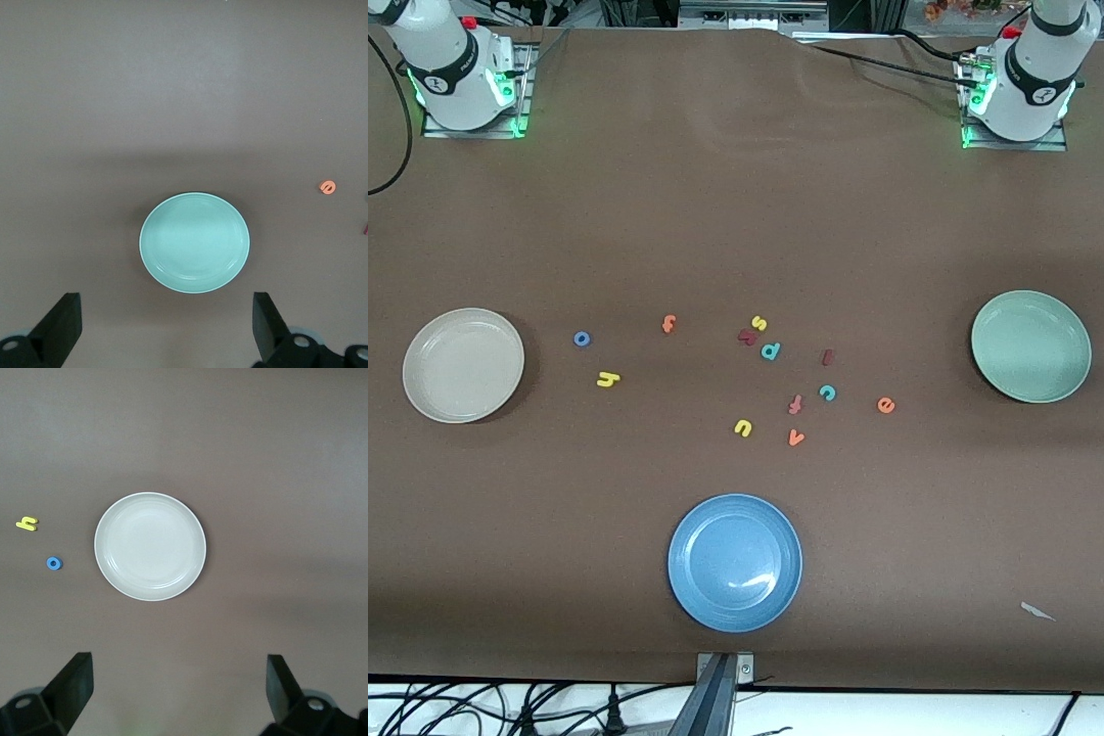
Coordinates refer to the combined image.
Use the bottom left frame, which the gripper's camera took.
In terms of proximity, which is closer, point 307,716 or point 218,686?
point 307,716

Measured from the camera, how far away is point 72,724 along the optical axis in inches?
5.00

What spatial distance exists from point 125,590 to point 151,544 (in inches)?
3.93

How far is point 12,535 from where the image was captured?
1.882 ft

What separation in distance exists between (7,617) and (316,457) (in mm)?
665

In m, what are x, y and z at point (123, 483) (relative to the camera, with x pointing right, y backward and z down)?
(-0.107, -0.538, -0.123)

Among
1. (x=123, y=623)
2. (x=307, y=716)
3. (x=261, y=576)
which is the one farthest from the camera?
(x=123, y=623)

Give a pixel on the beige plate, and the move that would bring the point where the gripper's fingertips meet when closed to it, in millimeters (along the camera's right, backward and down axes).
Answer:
(150, 547), offset (-60, -392, -70)

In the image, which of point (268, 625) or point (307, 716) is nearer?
point (307, 716)

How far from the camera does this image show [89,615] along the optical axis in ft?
1.966

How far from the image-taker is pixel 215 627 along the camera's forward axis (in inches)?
23.11

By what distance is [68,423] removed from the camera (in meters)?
0.522

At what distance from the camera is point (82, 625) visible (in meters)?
0.606

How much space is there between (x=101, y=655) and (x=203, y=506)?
0.367m

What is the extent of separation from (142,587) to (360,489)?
1.434 ft

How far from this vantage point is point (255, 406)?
1.624 ft

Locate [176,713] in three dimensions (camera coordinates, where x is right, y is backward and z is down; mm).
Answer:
(-17, -636, 348)

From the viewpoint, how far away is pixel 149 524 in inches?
21.50
